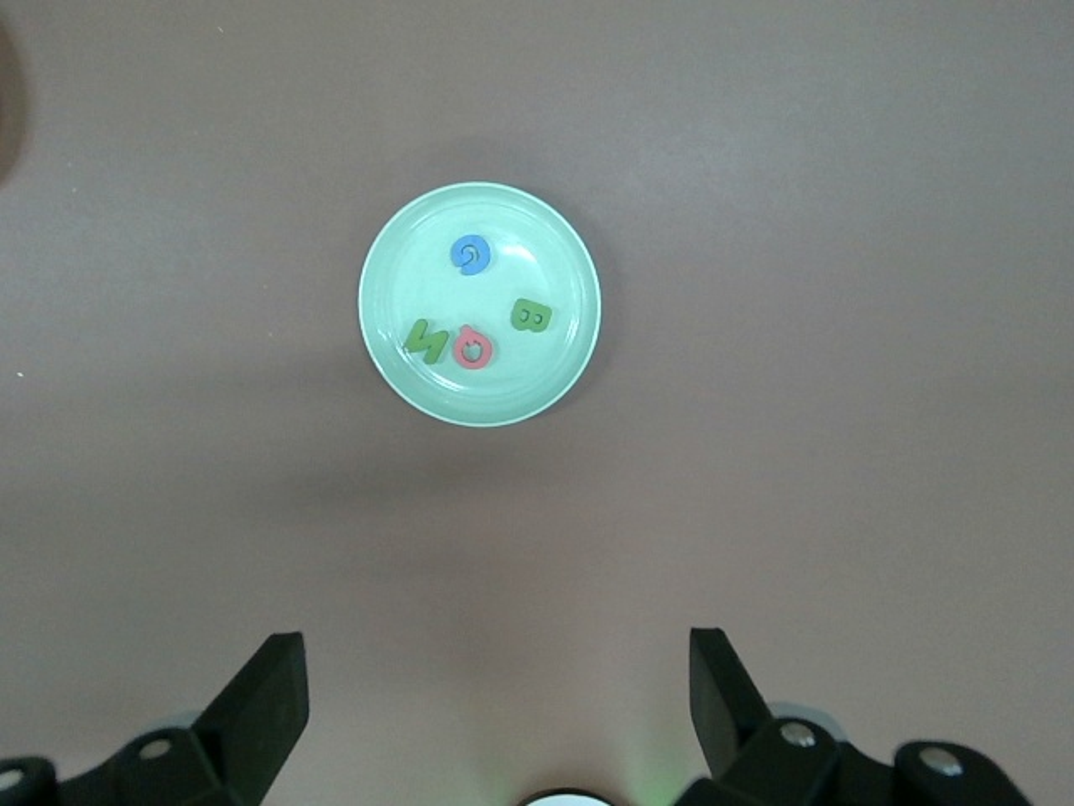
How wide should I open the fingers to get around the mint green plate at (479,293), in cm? roughly 19.6 cm
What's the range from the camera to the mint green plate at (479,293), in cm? Roughly 54.7 cm.
